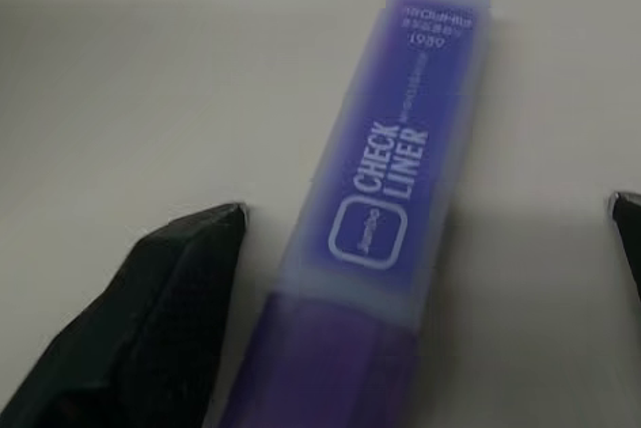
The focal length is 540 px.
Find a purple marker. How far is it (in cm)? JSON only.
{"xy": [314, 404], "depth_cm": 7.6}
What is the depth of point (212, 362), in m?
0.080
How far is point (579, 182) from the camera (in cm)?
11.0
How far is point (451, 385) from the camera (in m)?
0.090
